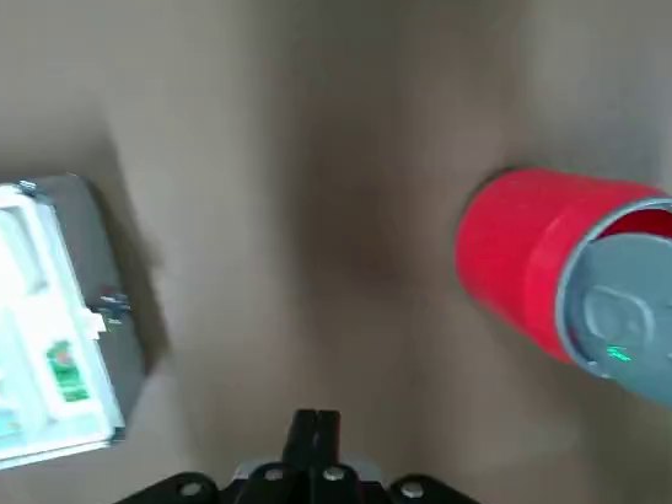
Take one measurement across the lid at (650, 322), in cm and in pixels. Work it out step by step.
Physical span ≈ 13.7 cm
Edge pixels: (650, 235), (650, 398)
Span in the image = 398 - 235 = 163 px
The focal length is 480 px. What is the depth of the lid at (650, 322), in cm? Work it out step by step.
Depth = focal length × physical span / span in the image = 480 × 13.7 / 163 = 40.3 cm
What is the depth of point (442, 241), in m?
0.59
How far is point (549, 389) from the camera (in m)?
0.68
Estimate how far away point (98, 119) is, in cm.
48.5
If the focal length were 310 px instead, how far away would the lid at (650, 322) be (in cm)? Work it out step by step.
Depth = focal length × physical span / span in the image = 310 × 13.7 / 163 = 26.1 cm
